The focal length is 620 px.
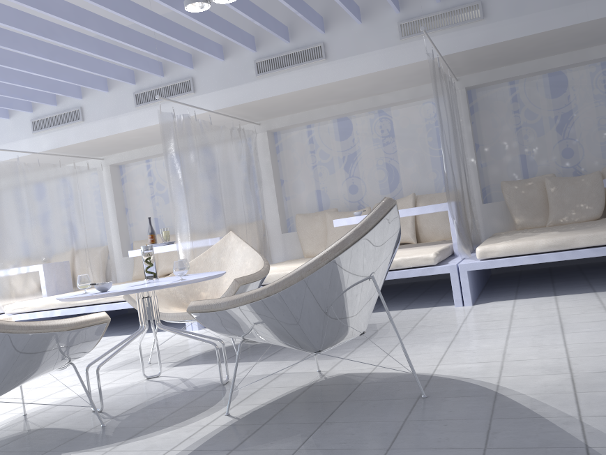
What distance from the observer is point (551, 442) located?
5.60ft

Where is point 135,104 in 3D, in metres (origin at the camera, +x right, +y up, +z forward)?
(-1.74, 1.28, 6.40)

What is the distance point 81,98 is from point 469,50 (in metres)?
4.05

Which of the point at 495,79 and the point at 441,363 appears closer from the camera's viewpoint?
the point at 441,363

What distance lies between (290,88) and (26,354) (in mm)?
4061

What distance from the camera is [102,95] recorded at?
6575 mm

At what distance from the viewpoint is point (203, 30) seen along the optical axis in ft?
20.1

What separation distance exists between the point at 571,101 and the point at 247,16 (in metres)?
3.29

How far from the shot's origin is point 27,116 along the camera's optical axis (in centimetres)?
694

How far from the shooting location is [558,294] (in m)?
4.29

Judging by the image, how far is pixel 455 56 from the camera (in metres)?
5.40

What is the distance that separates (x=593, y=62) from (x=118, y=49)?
4.46m

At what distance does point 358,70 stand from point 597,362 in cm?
375

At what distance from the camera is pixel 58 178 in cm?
702

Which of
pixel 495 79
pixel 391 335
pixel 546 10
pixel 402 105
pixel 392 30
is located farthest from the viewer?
pixel 402 105

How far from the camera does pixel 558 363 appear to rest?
98.5 inches

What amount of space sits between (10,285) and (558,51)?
5.79m

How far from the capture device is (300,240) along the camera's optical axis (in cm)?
679

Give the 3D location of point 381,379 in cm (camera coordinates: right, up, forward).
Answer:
(34, -65, 266)

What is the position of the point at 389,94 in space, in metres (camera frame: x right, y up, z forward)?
(0.91, 1.39, 6.51)

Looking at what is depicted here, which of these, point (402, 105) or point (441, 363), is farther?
point (402, 105)

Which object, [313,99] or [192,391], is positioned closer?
[192,391]

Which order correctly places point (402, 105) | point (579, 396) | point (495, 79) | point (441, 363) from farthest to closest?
point (402, 105)
point (495, 79)
point (441, 363)
point (579, 396)
